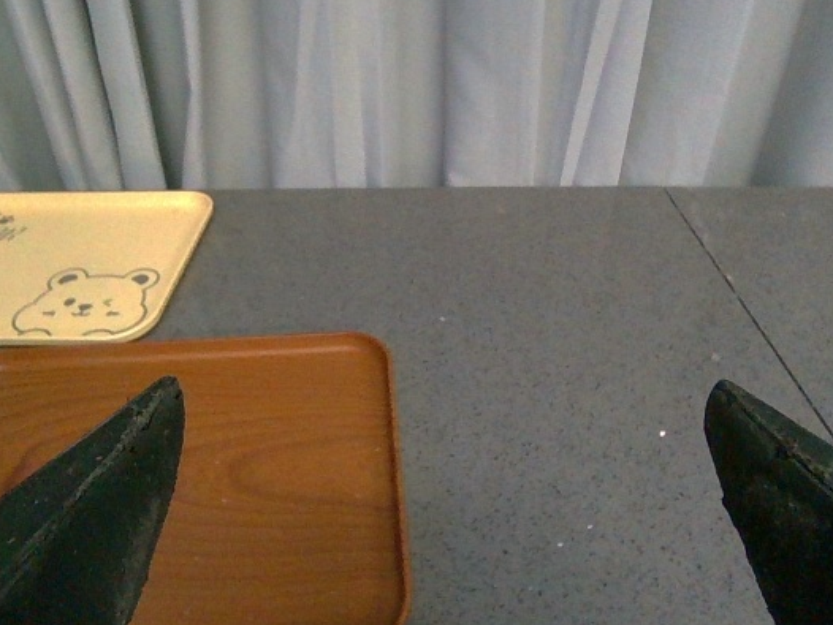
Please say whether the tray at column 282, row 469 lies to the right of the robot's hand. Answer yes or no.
no
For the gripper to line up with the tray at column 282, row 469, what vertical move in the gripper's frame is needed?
22.9 cm down
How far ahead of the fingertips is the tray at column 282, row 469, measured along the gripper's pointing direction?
18.6 cm
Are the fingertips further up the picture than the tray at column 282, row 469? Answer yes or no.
yes
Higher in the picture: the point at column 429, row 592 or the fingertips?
the fingertips
